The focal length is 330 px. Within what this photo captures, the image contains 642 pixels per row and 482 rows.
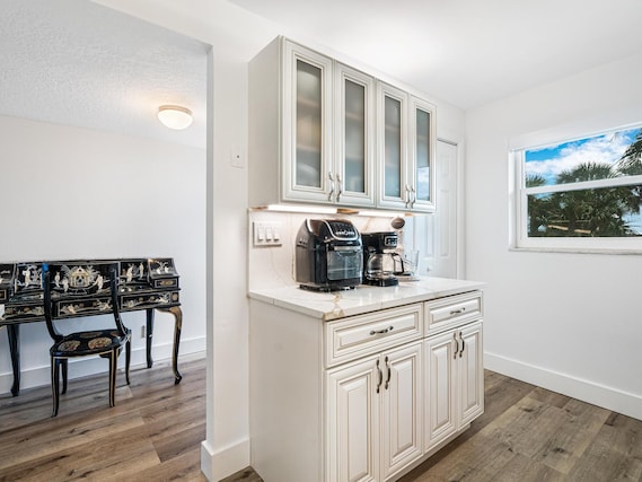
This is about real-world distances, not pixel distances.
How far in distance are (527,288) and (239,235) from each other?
2423 millimetres

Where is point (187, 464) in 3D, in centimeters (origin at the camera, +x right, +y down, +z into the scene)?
(-71, 119, 176)

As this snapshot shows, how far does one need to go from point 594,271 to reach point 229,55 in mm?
2817

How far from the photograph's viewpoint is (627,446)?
6.18ft

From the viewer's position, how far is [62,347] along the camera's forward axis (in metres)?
2.27

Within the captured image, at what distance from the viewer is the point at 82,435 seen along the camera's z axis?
205 centimetres

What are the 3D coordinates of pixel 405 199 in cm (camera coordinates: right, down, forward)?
(53, -26, 208)

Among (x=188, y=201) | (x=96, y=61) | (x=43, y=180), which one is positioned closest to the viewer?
(x=96, y=61)

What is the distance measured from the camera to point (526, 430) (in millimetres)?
2040

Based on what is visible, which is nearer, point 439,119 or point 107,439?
point 107,439

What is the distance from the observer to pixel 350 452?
135cm

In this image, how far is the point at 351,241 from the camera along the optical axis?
1749 millimetres

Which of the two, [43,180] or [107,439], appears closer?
[107,439]

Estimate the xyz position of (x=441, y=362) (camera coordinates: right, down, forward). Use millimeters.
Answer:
(653, 659, 1781)

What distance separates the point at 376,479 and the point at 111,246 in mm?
2929

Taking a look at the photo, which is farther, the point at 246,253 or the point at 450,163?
the point at 450,163

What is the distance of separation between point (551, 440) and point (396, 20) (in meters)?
2.60

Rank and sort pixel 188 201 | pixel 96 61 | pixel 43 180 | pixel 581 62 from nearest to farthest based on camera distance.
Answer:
pixel 96 61
pixel 581 62
pixel 43 180
pixel 188 201

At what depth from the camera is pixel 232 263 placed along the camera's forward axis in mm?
1713

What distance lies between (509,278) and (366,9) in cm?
237

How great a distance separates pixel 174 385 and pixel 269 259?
5.62ft

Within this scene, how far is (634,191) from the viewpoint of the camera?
228 centimetres

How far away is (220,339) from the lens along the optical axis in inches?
65.9
